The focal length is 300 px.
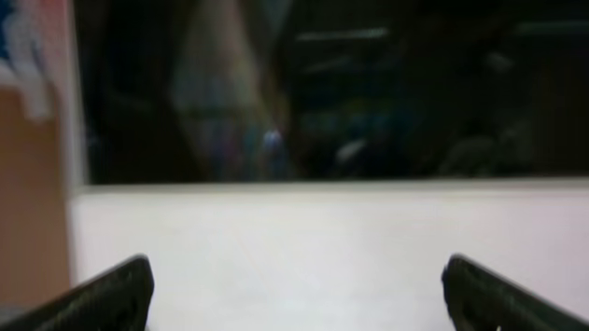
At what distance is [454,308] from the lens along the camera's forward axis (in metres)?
0.085

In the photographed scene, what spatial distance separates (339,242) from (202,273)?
0.306 m

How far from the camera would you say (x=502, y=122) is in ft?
2.073

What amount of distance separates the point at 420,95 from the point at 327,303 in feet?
1.587

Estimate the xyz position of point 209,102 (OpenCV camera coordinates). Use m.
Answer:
(-0.191, -0.142, 0.680)

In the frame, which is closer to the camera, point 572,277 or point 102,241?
point 572,277

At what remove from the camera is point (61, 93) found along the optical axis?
656 mm

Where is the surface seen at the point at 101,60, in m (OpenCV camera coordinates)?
(-0.447, -0.244, 0.697)

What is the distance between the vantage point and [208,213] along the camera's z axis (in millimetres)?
663

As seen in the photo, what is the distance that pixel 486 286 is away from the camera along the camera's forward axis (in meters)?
0.072

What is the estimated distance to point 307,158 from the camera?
2.187ft

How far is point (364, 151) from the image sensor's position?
2.157ft

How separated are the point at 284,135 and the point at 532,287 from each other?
590 millimetres

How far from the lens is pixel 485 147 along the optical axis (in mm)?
636

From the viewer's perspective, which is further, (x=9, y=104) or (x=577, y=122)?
(x=577, y=122)

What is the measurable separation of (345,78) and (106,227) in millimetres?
632

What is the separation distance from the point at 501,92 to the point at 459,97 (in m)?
0.086

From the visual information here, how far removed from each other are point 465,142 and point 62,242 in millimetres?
902

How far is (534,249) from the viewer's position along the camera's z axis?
59.4 cm

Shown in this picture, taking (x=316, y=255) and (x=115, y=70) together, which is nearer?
(x=316, y=255)

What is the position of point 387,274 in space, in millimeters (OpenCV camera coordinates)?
(192, 225, 622)
